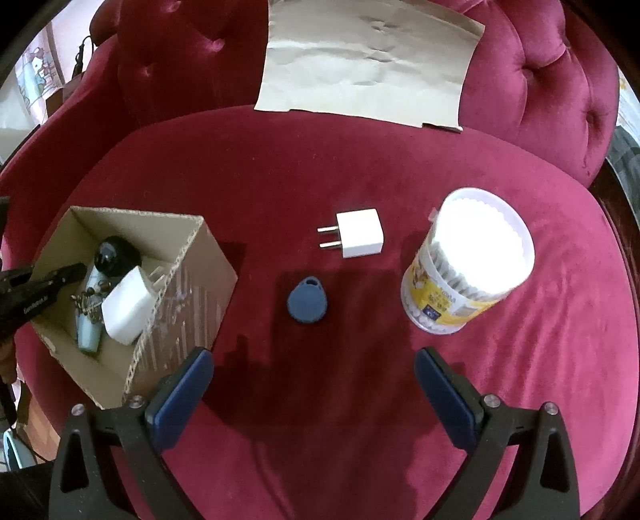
How far does the cotton swab tub lie from the point of view of this shot? No need to be exact.
The camera is 10 centimetres from the cotton swab tub.

How far does the small white plug adapter lie from the point of view of this shot? No need to be exact.
The camera is 17 centimetres from the small white plug adapter.

How far does the blue key fob lie from the point of view of this shot? No need to be exact.
The camera is 17 centimetres from the blue key fob.

How wide does the hand have to open to take the blue key fob? No need to be exact.
My estimate is 3 centimetres.

